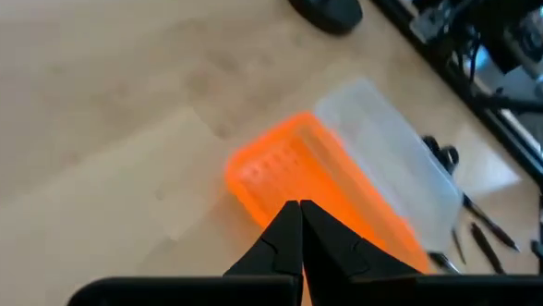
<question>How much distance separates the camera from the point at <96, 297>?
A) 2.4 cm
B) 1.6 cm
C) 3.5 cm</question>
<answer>C) 3.5 cm</answer>
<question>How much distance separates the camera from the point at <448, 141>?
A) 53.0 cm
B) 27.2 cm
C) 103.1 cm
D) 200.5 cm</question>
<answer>A) 53.0 cm</answer>
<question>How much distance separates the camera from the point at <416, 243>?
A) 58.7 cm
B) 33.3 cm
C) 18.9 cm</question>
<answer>B) 33.3 cm</answer>
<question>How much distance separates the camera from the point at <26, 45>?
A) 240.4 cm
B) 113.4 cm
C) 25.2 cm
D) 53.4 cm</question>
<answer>C) 25.2 cm</answer>
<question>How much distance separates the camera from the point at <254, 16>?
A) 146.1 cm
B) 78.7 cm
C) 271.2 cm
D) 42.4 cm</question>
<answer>D) 42.4 cm</answer>
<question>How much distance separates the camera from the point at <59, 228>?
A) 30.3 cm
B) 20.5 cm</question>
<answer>B) 20.5 cm</answer>
